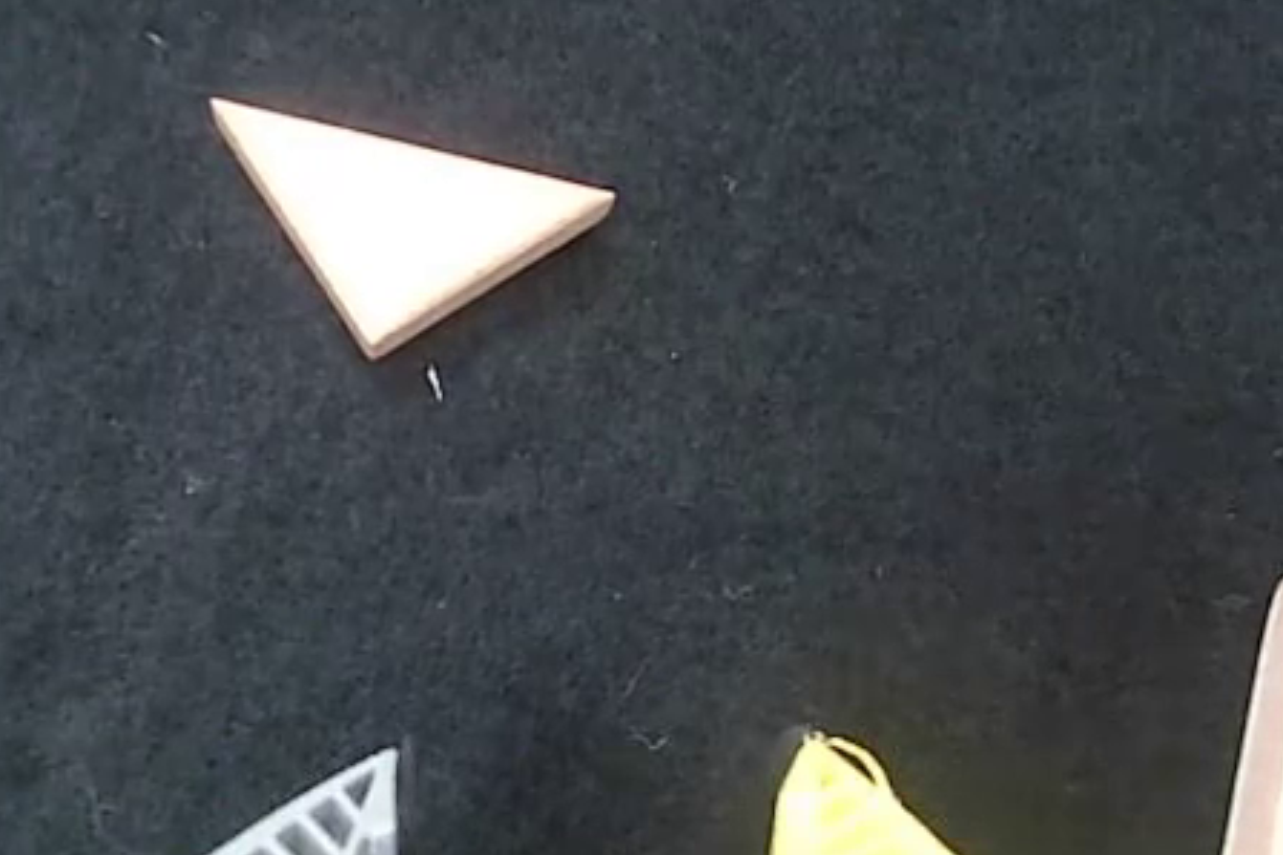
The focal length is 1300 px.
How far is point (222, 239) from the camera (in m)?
0.163
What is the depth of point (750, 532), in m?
0.162
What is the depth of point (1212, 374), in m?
0.168
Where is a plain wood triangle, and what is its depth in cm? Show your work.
Location: (411, 208)
Endpoints: (365, 353), (414, 143)
Size in the image = sqrt((414 - 365)**2 + (353 - 143)**2) = 216 px
True size ~ 2.6 cm
Distance = focal length * true size / size in the image = 1300 * 2.6 / 216 = 15.6 cm
